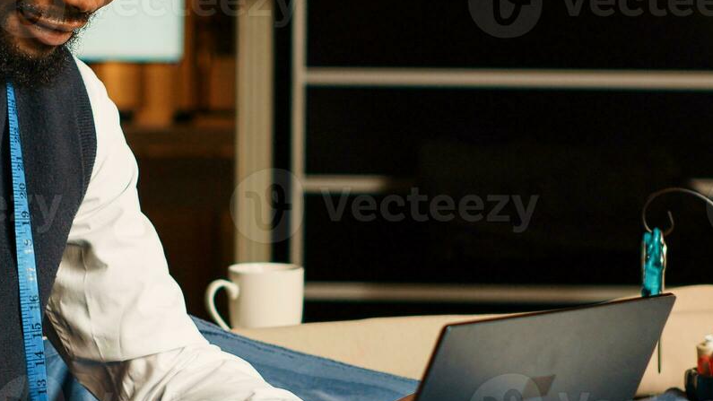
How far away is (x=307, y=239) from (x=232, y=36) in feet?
7.68

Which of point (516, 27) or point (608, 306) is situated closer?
point (608, 306)

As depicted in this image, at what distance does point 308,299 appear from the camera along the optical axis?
3919mm

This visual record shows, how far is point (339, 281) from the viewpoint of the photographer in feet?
12.9

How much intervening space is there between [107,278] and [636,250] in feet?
7.78

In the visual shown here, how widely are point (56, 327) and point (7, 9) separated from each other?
1.42 ft

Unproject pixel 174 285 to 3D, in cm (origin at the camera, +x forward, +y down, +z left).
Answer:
(169, 10, 22)

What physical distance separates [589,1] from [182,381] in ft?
8.44

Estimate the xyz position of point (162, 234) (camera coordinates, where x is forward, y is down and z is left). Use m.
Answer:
(6.08, 0.15, 0.84)

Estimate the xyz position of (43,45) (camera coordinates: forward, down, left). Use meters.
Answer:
(1.43, -0.16, 0.32)

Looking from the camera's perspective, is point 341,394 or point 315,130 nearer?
point 341,394

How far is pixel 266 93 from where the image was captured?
3.92 metres

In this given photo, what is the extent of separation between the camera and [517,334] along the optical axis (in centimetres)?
101

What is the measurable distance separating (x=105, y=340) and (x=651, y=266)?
25.9 inches

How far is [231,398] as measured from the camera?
5.01 feet

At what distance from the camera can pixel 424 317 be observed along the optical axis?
2.15 m

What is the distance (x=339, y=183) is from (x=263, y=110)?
30 centimetres

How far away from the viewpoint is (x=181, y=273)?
607 centimetres

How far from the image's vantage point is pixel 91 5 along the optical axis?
1.41 metres

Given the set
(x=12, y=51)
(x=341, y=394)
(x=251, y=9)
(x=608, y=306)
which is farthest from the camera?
(x=251, y=9)

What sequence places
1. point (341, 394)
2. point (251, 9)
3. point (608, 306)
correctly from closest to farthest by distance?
1. point (608, 306)
2. point (341, 394)
3. point (251, 9)

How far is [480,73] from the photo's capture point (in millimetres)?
3902

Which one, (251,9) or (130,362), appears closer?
(130,362)
